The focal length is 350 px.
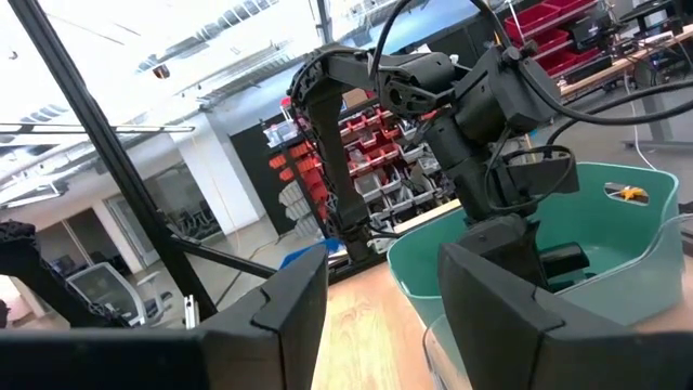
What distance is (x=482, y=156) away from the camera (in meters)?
0.34

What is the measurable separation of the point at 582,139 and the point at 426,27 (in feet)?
7.85

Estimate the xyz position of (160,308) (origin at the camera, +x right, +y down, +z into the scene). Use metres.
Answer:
(-1.769, 1.057, 3.280)

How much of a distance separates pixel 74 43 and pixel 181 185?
213.2 cm

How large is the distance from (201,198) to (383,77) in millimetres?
5060

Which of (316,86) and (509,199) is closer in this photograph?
(509,199)

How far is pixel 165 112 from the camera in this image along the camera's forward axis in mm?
4666

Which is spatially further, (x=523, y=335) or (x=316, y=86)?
(x=316, y=86)

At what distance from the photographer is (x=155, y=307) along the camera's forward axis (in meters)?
3.26

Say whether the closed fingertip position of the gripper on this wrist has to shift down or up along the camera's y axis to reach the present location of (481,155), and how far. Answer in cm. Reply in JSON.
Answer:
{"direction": "up", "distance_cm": 5.9}

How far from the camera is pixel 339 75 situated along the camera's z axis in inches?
18.44

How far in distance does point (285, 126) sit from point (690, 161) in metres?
2.82

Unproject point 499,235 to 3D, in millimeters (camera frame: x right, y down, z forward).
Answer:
(126, 33, 289)

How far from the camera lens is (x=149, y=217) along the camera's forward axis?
70.3cm

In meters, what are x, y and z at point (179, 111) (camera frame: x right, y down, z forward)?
(-2.302, -1.164, 4.745)

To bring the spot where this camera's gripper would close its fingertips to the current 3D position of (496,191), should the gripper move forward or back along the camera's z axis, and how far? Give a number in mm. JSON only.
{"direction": "forward", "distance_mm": 232}

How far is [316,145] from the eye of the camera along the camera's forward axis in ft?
2.03

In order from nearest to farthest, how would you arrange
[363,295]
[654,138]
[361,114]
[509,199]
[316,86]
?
[509,199] < [316,86] < [363,295] < [361,114] < [654,138]

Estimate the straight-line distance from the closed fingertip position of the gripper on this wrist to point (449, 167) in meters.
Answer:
0.27

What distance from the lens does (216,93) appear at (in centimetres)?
480.0

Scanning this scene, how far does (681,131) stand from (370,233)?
3166mm

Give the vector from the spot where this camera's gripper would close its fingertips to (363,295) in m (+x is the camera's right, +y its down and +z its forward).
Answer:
(0.018, 0.162, 0.531)

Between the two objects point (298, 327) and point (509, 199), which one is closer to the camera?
point (298, 327)

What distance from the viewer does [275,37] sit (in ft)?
14.66

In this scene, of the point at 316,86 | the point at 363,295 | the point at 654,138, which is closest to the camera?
the point at 316,86

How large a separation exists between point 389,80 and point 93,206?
17.556ft

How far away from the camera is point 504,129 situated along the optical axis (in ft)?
1.00
